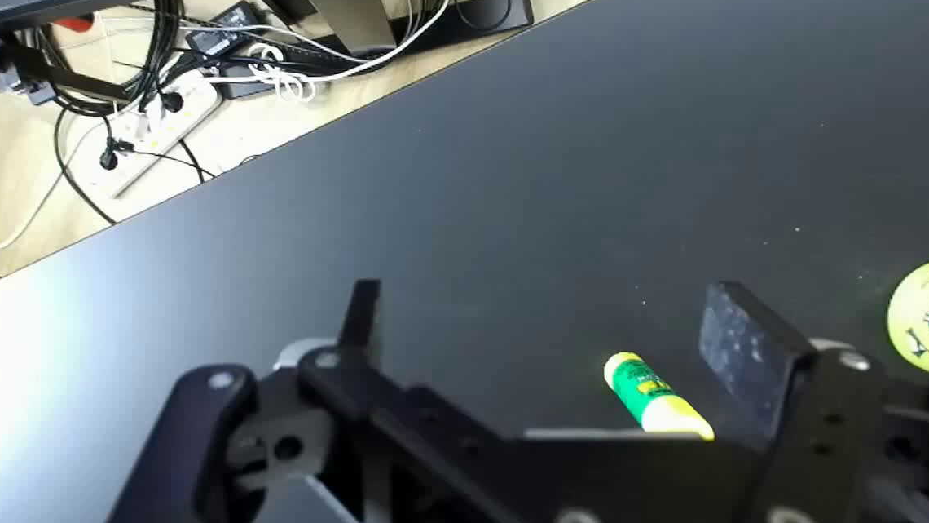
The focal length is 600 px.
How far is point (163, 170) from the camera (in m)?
1.392
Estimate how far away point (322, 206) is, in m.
0.430
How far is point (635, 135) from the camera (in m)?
0.426
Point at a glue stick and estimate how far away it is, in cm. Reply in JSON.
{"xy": [656, 394], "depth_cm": 36.4}
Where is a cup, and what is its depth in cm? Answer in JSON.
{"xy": [925, 316], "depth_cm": 41.3}
